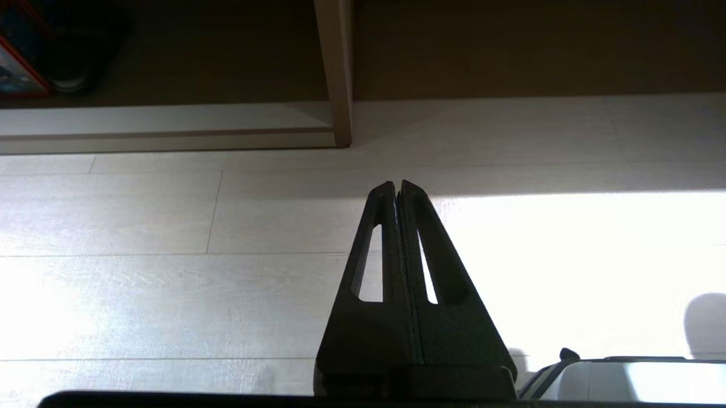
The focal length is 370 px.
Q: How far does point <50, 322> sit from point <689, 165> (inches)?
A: around 53 in
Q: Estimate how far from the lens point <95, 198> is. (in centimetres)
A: around 81 cm
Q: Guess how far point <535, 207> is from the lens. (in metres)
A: around 0.76 m
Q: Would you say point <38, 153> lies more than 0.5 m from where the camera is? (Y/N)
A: Y
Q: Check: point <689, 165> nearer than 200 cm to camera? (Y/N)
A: Y
